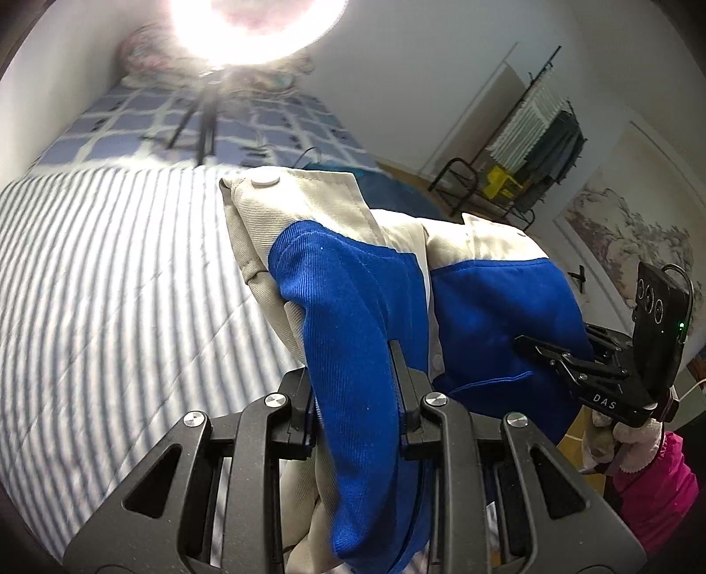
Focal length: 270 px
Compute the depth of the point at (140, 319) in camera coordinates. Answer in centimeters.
21.5 cm.
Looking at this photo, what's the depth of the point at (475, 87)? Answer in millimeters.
1679 mm.
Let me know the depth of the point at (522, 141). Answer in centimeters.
176.5 cm.
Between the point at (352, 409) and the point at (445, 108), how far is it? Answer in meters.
2.368 m.
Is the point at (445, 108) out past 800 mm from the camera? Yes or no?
Yes.
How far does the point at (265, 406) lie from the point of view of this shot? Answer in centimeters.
7.2 cm.
